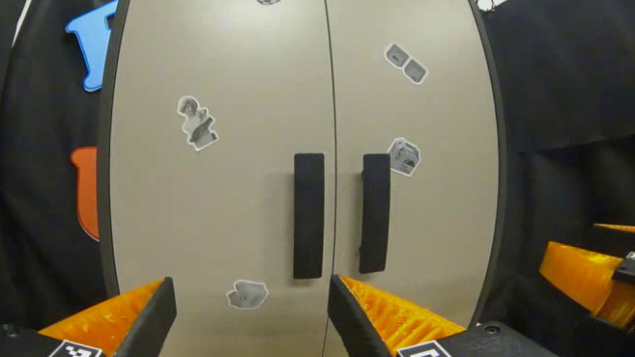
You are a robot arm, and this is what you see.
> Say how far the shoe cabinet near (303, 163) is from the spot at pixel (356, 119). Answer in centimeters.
9.2 centimeters
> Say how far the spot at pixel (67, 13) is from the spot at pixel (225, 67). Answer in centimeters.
79.8 centimeters
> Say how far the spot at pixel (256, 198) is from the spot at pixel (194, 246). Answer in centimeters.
9.0 centimeters
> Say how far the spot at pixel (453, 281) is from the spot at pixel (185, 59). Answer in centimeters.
47.4 centimeters
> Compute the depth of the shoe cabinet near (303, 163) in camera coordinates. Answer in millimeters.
293 millimeters
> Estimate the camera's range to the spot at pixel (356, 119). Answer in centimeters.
33.6 centimeters
